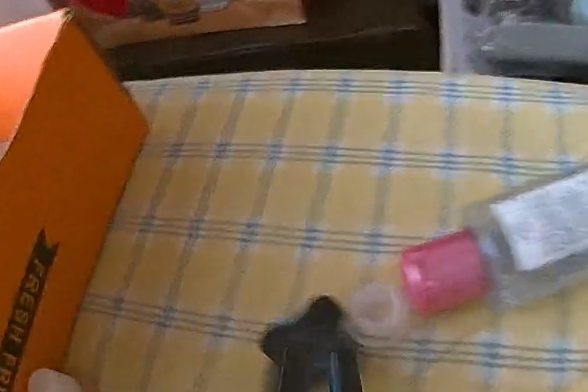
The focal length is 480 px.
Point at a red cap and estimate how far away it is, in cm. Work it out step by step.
Position in the image: (441, 271)
Opposite edges: (404, 287), (484, 259)
Size in pixels = √((484 - 404)² + (287 - 259)²) = 85 px
True size ≈ 3.2 cm
Distance = focal length · true size / size in pixels = 480 · 3.2 / 85 = 18.1 cm
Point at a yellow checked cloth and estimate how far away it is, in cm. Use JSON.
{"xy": [276, 190], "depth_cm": 23.5}
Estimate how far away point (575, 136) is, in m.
0.22
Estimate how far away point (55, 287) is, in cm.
19.9
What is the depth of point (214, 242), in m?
0.23
